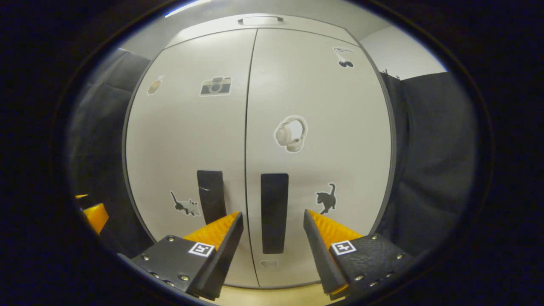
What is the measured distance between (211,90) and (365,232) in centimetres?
38.4

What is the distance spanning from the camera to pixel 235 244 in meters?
0.097

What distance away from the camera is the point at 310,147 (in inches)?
6.56

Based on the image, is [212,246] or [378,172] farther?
[378,172]

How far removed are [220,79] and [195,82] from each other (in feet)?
0.141

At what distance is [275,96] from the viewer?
0.536 ft

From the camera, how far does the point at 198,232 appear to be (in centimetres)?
8.6

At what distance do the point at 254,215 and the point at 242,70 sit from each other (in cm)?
23.7

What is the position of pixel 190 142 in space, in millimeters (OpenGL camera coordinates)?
(-113, 22, -161)

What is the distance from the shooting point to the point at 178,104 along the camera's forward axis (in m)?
0.156

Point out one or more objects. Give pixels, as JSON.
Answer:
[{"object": "slim handle", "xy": [260, 19]}]

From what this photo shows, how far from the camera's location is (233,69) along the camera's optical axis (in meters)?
0.163

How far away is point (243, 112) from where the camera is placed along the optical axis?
0.534 feet

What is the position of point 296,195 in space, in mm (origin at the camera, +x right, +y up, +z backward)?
(30, -57, -168)

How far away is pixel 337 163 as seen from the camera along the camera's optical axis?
0.169 meters

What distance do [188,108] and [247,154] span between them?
0.119 meters
